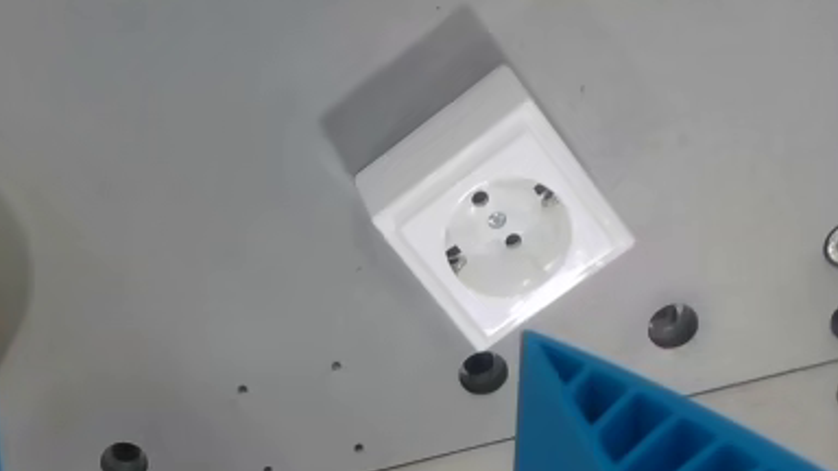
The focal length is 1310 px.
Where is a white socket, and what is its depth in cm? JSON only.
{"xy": [485, 203], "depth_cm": 43.1}
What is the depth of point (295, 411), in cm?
50.0
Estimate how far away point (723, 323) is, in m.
0.489
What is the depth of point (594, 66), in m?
0.445
